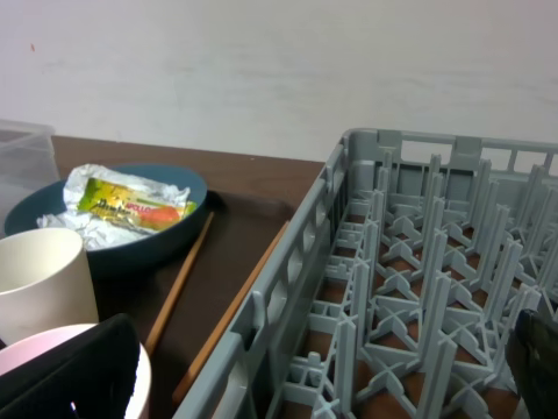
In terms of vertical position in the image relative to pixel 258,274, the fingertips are further down.
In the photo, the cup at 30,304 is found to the left of the gripper.
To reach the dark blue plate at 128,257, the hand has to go left.
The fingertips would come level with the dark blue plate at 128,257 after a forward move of 228 millimeters.
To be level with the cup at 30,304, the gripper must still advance 117 millimeters.
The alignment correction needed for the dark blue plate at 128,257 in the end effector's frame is 179 millimeters left and 118 millimeters down.
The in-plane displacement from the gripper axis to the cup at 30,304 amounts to 183 millimeters left and 83 millimeters down.
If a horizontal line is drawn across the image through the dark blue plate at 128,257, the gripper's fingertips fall below it.
